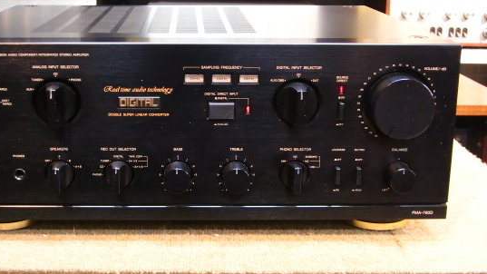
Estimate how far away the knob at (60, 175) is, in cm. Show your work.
Endpoints: (59, 160), (59, 194)
Real size ≈ 2.8 cm
Size in the image = 194 − 160 = 34 px
Focal length ≈ 770 px
Depth = focal length × real size ÷ size in the image = 770 × 2.8 ÷ 34 = 63.4 cm
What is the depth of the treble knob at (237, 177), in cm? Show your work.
Endpoints: (235, 160), (235, 195)
Real size ≈ 2.9 cm
Size in the image = 195 − 160 = 35 px
Depth = focal length × real size ÷ size in the image = 770 × 2.9 ÷ 35 = 63.8 cm
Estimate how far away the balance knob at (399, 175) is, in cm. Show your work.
Endpoints: (401, 161), (401, 193)
Real size ≈ 2.7 cm
Size in the image = 193 − 161 = 32 px
Depth = focal length × real size ÷ size in the image = 770 × 2.7 ÷ 32 = 65.0 cm
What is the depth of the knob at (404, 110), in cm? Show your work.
Endpoints: (365, 105), (435, 105)
Real size ≈ 5.6 cm
Size in the image = 435 − 365 = 70 px
Depth = focal length × real size ÷ size in the image = 770 × 5.6 ÷ 70 = 61.6 cm
